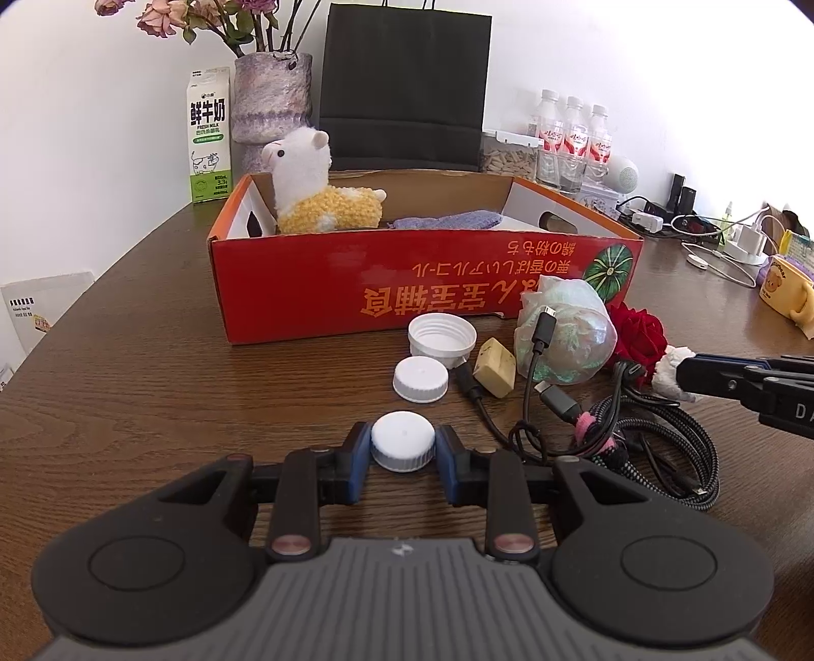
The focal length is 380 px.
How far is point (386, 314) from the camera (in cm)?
24.1
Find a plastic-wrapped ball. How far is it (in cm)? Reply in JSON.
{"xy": [565, 335], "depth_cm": 19.4}
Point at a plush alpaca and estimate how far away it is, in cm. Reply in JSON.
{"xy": [316, 187], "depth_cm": 32.4}
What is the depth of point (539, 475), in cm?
9.3
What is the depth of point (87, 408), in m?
0.164
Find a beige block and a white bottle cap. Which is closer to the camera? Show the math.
Beige block: at (495, 366), depth ≈ 19.7 cm
White bottle cap: at (403, 445), depth ≈ 15.0 cm
Comparison: 15.0 < 19.7
Closer to the camera: white bottle cap
